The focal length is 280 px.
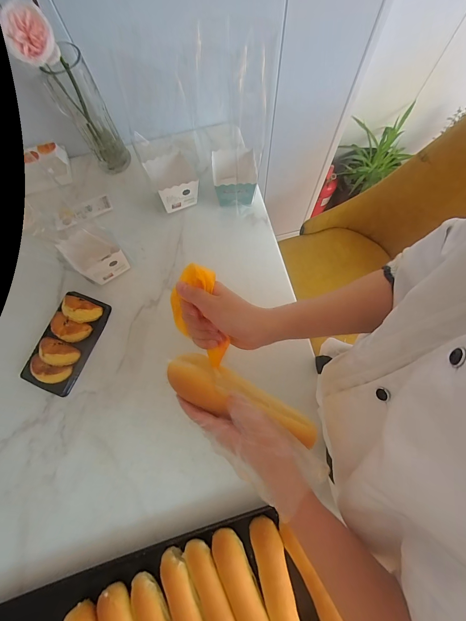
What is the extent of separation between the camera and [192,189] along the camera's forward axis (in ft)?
1.976

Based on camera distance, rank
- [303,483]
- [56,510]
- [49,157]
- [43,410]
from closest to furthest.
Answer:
[303,483] → [56,510] → [43,410] → [49,157]

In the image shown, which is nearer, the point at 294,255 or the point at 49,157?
the point at 49,157

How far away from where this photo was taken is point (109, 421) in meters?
0.529

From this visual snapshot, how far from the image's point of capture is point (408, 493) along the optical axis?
7.52 inches

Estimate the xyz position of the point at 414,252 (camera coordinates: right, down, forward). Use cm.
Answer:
(19.4, -6.2, 29.9)

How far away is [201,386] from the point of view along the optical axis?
31.9 centimetres

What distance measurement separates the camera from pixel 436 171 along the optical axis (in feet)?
2.192

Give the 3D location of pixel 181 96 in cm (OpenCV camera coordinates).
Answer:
(-10.2, -42.8, 56.1)

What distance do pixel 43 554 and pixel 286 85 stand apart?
44.46 inches

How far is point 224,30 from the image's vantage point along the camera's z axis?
1.327 feet

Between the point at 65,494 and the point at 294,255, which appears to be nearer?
the point at 65,494

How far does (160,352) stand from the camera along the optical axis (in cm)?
55.8

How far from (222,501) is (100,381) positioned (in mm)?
312

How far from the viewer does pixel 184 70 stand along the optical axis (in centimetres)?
50.0

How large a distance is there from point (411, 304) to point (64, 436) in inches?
23.15

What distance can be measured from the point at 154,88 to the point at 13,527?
831mm

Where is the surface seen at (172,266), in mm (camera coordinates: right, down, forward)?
(-130, -96, 606)

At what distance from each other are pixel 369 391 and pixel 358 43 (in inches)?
32.00

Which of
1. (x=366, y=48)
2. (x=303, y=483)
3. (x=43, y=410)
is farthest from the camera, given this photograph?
(x=366, y=48)

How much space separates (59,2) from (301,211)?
102.9cm

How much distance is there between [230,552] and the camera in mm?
447
